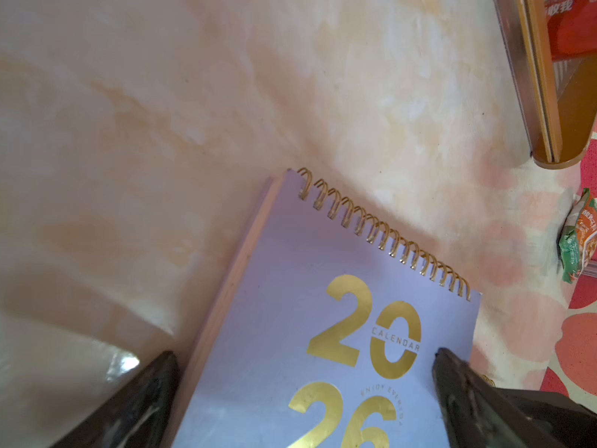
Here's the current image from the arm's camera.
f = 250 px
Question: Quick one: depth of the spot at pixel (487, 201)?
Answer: 0.236 m

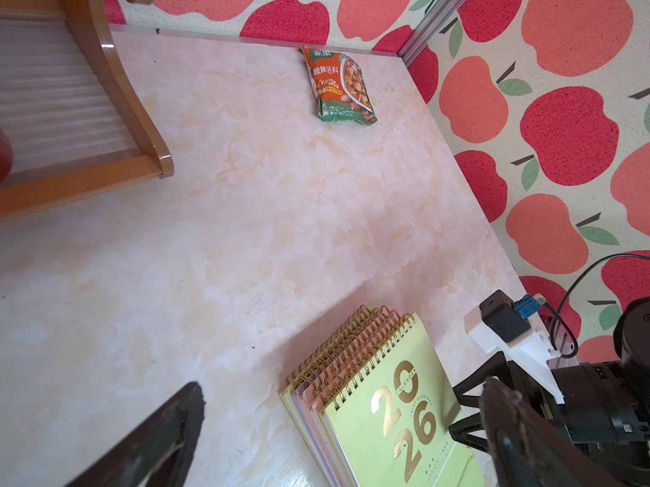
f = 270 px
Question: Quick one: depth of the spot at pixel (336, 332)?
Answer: 0.325 m

